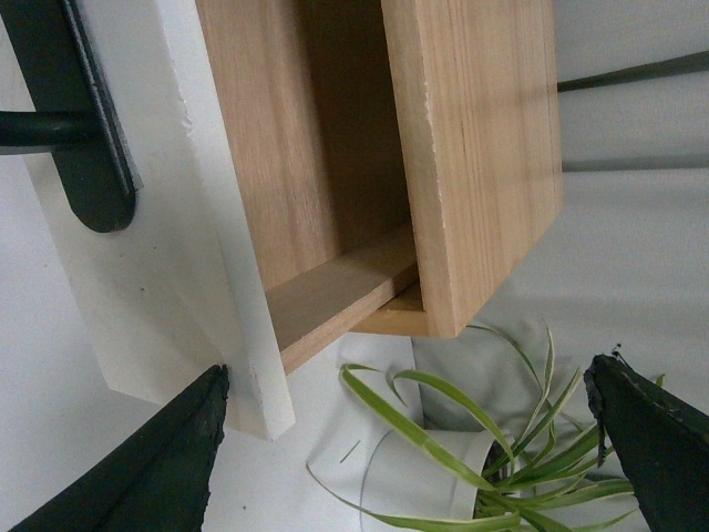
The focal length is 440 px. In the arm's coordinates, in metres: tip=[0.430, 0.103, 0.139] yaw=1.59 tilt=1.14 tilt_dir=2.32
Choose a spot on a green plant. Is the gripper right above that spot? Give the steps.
Green plant: at (453, 460)
Going straight down, the gripper lands at: (149, 352)
Gap right in the picture ≈ 0.306 m
Gap up in the picture ≈ -0.108 m
Picture right, in the arm's axes = (cos(yaw), sin(yaw)) = (cos(1.59), sin(1.59)) = (-0.019, 1.000)
Picture up, in the arm's axes = (-sin(yaw), cos(yaw)) = (-1.000, -0.019)
Move = gap right × picture right + gap up × picture up = 0.306 × (-0.019, 1.000) + (-0.108) × (-1.000, -0.019) = (0.102, 0.308) m
Goal = tip + move = (0.430, 0.103) + (0.102, 0.308) = (0.532, 0.411) m
Length of the move = √(0.102² + 0.308²) = 0.324 m
Lined up (within 0.02 m)? 0.324 ≥ 0.02, so no
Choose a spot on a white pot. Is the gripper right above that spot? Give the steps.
White pot: at (399, 471)
Going straight down, the gripper lands at: (149, 352)
Gap right in the picture ≈ 0.353 m
Gap up in the picture ≈ -0.143 m
Picture right, in the arm's axes = (cos(yaw), sin(yaw)) = (cos(1.59), sin(1.59)) = (-0.019, 1.000)
Picture up, in the arm's axes = (-sin(yaw), cos(yaw)) = (-1.000, -0.019)
Move = gap right × picture right + gap up × picture up = 0.353 × (-0.019, 1.000) + (-0.143) × (-1.000, -0.019) = (0.136, 0.356) m
Goal = tip + move = (0.430, 0.103) + (0.136, 0.356) = (0.566, 0.459) m
Length of the move = √(0.136² + 0.356²) = 0.381 m
Lined up (within 0.02 m)? 0.381 ≥ 0.02, so no
